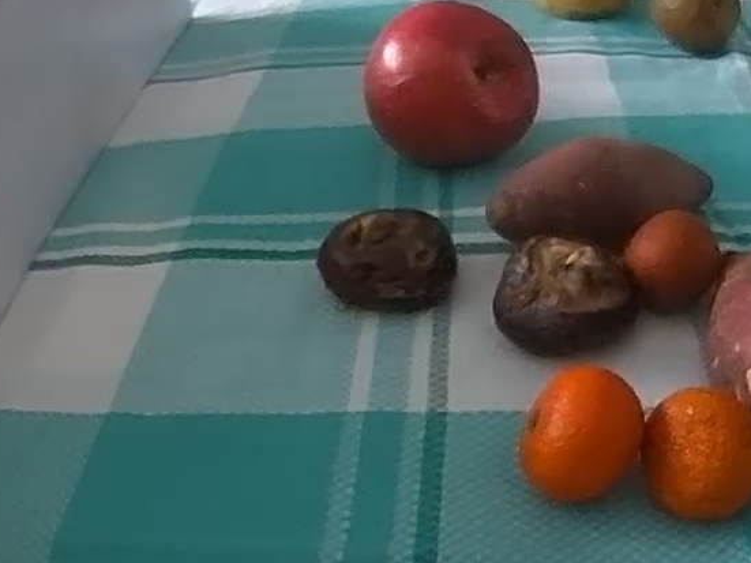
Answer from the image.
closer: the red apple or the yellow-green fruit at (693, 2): the red apple
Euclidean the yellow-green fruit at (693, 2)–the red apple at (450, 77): 175 mm
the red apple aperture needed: 68 mm
